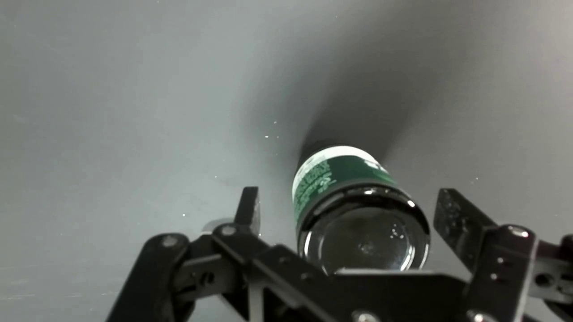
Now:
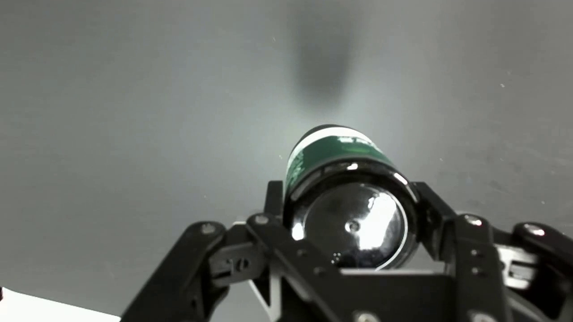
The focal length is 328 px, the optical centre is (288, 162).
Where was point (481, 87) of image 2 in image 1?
[241, 129]
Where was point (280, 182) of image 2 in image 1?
on the gripper
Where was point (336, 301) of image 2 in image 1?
on the gripper
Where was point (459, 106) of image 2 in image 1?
[210, 145]
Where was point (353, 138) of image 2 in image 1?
moved
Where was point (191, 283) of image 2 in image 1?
on the gripper
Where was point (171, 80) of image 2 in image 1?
out of view
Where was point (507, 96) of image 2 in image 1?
[271, 150]
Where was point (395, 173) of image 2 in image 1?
moved
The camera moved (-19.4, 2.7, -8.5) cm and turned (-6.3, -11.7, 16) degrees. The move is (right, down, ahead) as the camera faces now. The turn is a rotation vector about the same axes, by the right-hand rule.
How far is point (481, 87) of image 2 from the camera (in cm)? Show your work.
Match in image 1: (241, 129)
Lens distortion: small
Without the rotation = (241, 129) rotated by (6.3, 11.7, -16) degrees = (295, 98)
Disparity in x = 295 - 481 = -186 px
Pixels from centre = 295 - 288 = 7 px
Depth = (focal length * move right - pixels from centre * move ahead) / disparity = (328 * (-19.4) - 7 * (-8.5)) / (-186) = (-6363.2 - (-59.5)) / (-186) = -6303.7 / (-186) = 33.9 cm
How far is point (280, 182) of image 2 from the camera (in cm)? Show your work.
Match in image 1: it moves with the camera, so can't triangulate
Depth by eye ≈ 15.6 cm
